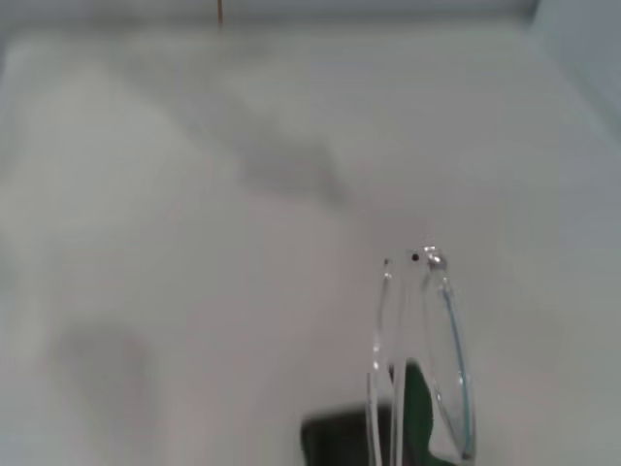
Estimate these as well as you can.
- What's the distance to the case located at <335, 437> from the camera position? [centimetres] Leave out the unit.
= 36.0
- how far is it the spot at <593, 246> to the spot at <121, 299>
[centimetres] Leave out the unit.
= 39.5
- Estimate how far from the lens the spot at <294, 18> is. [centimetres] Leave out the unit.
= 70.7
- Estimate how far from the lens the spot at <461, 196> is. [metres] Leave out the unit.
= 0.547
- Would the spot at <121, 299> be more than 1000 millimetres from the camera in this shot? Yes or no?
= No.
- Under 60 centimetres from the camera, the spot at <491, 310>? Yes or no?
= Yes.
